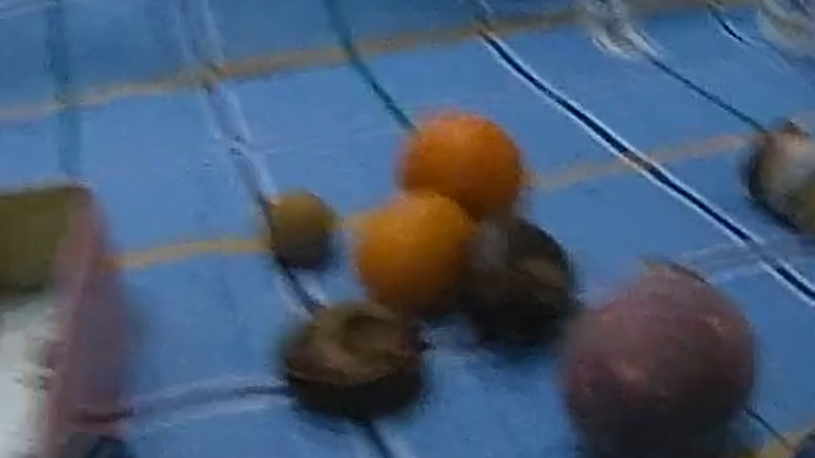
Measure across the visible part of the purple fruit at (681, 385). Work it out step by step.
Actual size ≈ 4.6 cm
Edge pixels: (563, 355), (747, 402)
Size in pixels = √((747 − 563)² + (402 − 355)²) = 190 px
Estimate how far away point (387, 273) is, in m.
0.255
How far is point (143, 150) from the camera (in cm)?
36.4
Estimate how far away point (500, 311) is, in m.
0.243
